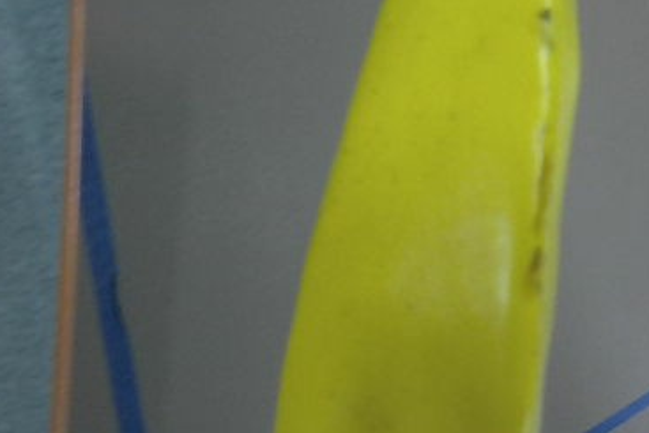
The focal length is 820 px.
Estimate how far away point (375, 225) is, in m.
0.120
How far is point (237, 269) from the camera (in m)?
0.342
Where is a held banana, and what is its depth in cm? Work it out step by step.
Position in the image: (434, 265)
Endpoints: (323, 207), (560, 234)
Size in pixels = √((560 − 323)² + (234 − 207)²) = 239 px
True size ≈ 3.6 cm
Distance from the camera = focal length × true size ÷ size in pixels = 820 × 3.6 ÷ 239 = 12.4 cm
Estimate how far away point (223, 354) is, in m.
0.344
